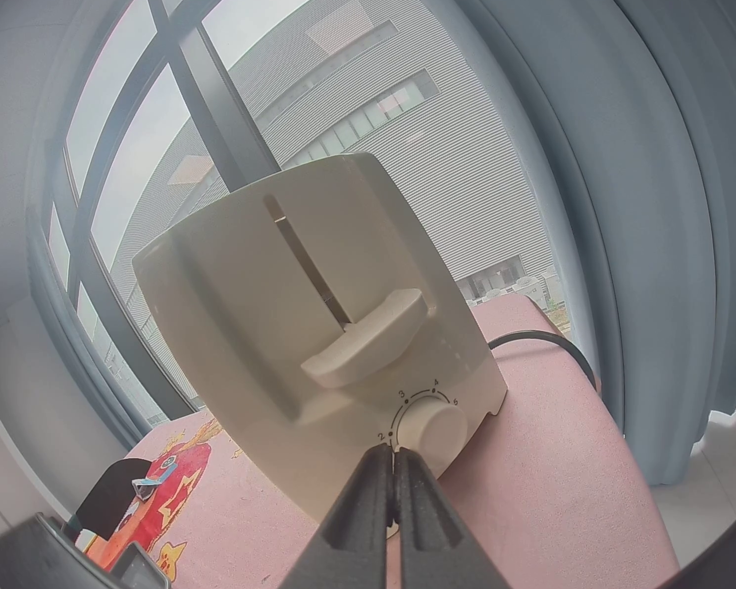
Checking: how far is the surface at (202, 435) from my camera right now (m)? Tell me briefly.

Somewhere near 0.367 m.

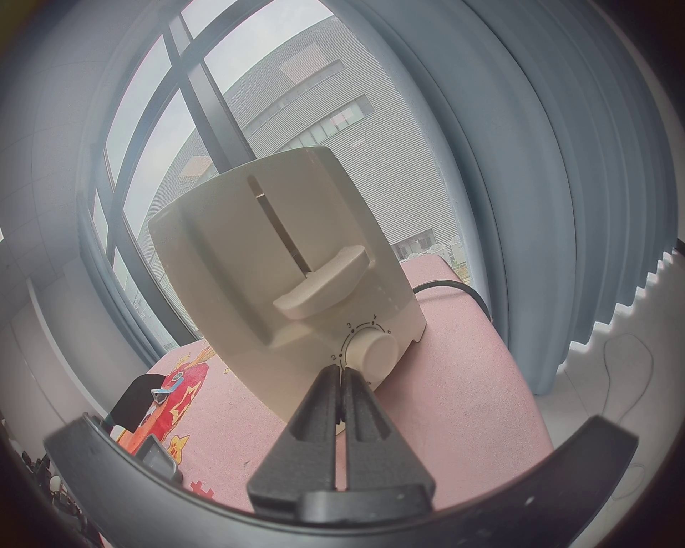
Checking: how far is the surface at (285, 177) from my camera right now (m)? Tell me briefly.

Somewhere near 0.089 m.

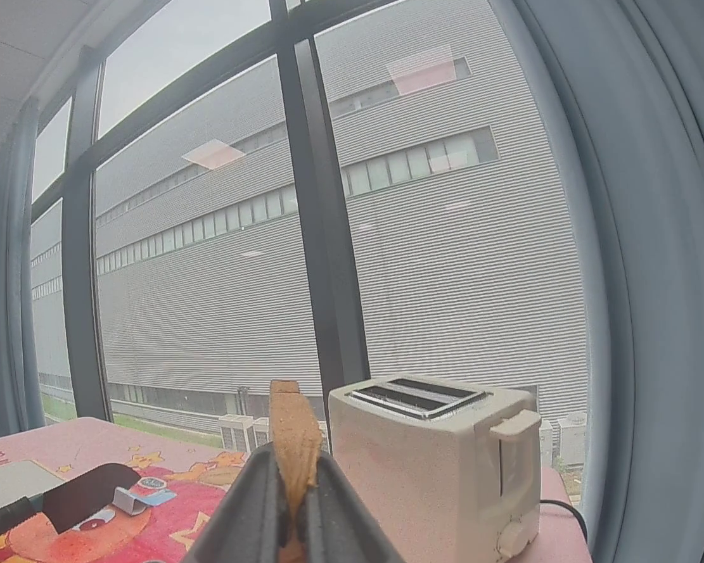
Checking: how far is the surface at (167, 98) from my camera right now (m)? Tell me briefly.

Somewhere near 1.177 m.

